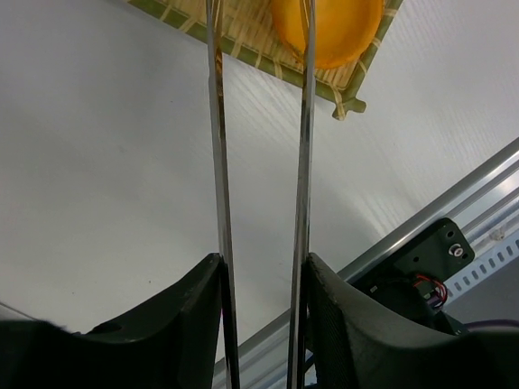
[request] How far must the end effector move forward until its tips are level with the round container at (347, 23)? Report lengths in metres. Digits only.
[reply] 0.140
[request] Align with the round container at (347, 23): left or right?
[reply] right
